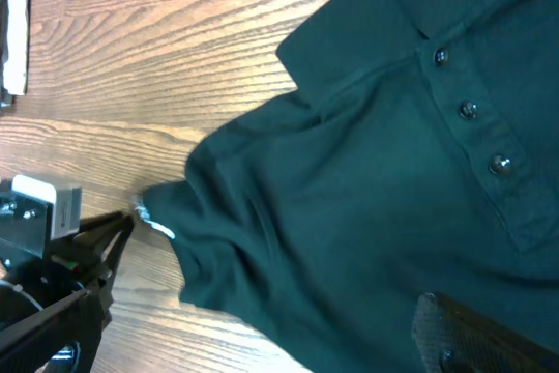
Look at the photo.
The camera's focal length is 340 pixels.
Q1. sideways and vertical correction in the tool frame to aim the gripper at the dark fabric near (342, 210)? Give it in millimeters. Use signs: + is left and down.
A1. [-63, 52]

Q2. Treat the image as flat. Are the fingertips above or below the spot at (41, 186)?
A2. below

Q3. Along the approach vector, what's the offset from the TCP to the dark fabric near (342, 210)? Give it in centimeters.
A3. 15.3

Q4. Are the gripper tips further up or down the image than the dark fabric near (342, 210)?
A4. down

